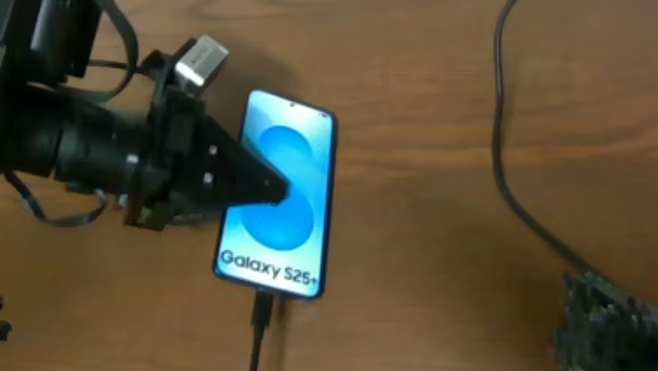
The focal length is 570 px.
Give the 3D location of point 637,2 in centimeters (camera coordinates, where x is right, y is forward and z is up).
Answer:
(24.2, 46.6, 14.5)

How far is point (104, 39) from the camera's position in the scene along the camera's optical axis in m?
0.631

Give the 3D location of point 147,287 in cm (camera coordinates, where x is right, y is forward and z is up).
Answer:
(-13.9, 42.9, -7.8)

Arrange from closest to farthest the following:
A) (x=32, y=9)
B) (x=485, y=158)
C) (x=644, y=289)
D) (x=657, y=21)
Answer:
1. (x=32, y=9)
2. (x=644, y=289)
3. (x=485, y=158)
4. (x=657, y=21)

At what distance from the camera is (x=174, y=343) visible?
398mm

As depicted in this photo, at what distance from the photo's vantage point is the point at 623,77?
43.2 centimetres

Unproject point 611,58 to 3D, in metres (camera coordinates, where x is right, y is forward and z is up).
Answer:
(0.209, 0.443, 0.096)

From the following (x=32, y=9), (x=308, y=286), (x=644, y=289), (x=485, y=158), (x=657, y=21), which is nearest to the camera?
(x=32, y=9)

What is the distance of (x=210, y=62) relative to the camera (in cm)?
39.9

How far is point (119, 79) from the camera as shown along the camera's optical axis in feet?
1.907

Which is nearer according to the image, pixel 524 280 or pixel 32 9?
pixel 32 9

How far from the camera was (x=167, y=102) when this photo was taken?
0.347 meters

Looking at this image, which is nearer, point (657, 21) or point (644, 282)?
point (644, 282)

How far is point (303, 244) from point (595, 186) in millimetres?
195

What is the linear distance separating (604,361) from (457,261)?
299 millimetres

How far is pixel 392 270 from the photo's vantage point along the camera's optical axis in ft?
1.287

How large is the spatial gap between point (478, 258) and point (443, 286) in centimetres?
2.9

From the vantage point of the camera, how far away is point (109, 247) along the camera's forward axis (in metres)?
0.459

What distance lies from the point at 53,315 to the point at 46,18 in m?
0.242

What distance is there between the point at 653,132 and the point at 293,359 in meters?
0.282

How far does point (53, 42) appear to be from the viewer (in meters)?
0.317

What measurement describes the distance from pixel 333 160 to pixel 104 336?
0.218 metres

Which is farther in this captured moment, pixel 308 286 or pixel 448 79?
pixel 448 79
